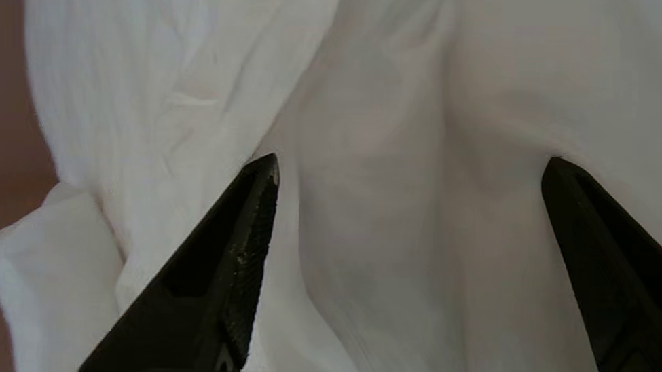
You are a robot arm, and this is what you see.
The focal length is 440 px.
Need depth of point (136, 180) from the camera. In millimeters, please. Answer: approximately 601 mm
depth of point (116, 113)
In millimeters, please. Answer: approximately 633 mm
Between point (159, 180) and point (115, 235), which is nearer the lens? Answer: point (159, 180)
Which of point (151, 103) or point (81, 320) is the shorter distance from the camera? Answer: point (151, 103)
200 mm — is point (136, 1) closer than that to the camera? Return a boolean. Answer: false
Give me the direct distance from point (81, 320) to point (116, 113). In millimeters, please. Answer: approximately 283 mm
